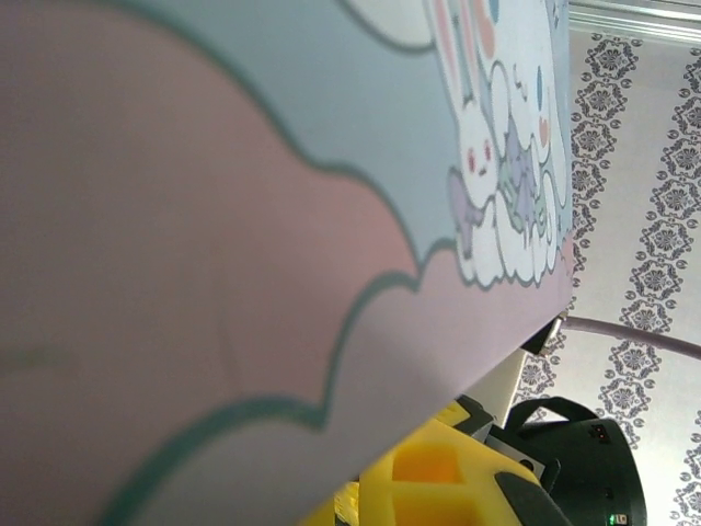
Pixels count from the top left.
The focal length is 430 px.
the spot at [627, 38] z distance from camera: 62.4cm
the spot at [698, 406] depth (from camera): 61.8cm
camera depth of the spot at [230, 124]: 4.1cm
